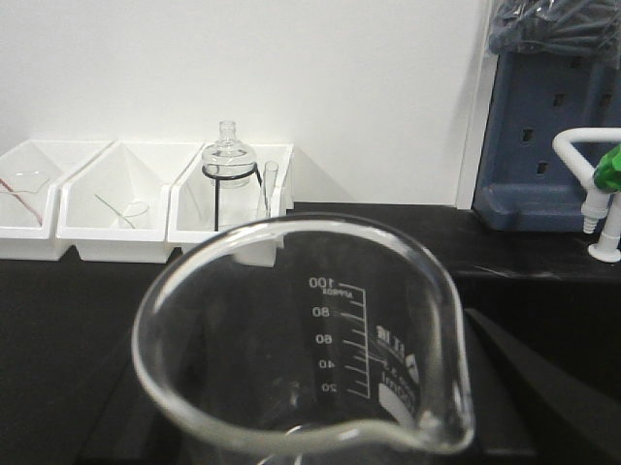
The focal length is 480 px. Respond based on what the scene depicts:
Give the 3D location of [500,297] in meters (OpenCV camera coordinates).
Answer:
(0.260, 0.110, 0.658)

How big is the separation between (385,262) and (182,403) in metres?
0.055

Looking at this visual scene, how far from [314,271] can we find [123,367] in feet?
0.166

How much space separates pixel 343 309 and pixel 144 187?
0.793 metres

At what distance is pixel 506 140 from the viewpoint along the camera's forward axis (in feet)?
2.472

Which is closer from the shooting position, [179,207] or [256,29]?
[179,207]

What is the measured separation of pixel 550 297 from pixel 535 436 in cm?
65.8

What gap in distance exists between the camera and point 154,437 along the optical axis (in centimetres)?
7.6

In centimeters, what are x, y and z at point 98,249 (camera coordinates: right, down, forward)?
(-30.3, 4.6, 69.2)

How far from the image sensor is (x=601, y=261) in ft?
2.256

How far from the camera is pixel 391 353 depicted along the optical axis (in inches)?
4.53

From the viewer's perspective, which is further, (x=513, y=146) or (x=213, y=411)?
(x=513, y=146)

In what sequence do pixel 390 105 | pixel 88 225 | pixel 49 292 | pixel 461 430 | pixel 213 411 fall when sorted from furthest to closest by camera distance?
1. pixel 390 105
2. pixel 88 225
3. pixel 49 292
4. pixel 213 411
5. pixel 461 430

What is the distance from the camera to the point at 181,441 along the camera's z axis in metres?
0.086

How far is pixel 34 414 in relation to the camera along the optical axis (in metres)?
0.480

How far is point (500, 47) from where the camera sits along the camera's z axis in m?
0.638

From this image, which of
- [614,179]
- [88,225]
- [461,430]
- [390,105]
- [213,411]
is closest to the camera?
[461,430]

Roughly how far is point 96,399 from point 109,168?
77.1 cm

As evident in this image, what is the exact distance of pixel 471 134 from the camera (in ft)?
2.544

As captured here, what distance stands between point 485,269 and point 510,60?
0.996 feet

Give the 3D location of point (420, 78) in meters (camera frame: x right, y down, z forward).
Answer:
(0.173, -0.218, 0.752)

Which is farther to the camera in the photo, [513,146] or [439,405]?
[513,146]

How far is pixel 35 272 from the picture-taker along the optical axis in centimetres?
68.5
